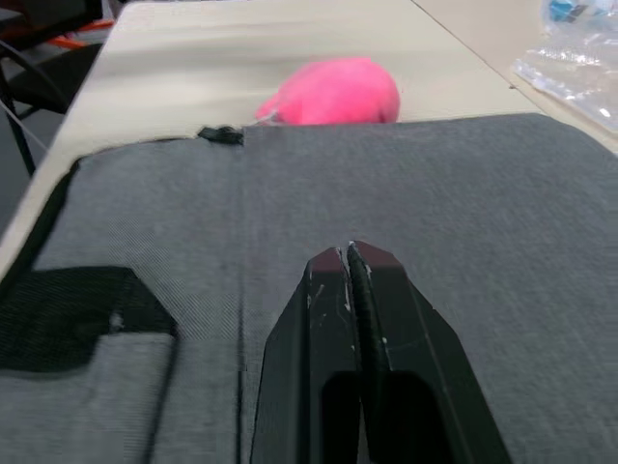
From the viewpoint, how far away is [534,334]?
4.08 inches

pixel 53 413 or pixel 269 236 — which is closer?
pixel 53 413

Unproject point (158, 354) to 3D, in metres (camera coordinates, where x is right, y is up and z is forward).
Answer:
(-0.040, -0.034, 0.101)

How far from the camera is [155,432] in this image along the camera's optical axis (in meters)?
0.088

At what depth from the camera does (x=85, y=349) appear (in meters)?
0.107

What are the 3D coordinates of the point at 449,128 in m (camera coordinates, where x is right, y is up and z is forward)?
(0.070, 0.050, 0.187)

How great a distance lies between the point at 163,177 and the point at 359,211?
0.086 metres

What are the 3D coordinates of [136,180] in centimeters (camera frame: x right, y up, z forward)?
(-7.6, 2.2, 16.7)

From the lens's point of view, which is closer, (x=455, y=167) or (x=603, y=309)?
(x=603, y=309)

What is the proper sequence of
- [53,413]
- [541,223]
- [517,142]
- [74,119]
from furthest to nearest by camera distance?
1. [74,119]
2. [517,142]
3. [541,223]
4. [53,413]

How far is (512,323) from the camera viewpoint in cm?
10.5

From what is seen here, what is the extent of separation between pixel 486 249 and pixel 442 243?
1.4 cm

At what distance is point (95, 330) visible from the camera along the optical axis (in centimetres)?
11.1

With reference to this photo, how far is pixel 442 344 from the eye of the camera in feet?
0.204

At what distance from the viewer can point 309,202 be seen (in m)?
0.152

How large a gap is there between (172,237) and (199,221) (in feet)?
0.037

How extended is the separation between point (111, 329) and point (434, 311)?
9.2 centimetres

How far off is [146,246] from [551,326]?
0.134 m

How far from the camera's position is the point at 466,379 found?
59 millimetres

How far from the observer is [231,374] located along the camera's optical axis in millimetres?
99

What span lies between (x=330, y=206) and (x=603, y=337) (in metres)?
0.095

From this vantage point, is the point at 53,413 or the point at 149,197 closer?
the point at 53,413

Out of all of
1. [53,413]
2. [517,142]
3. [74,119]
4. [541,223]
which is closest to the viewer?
[53,413]
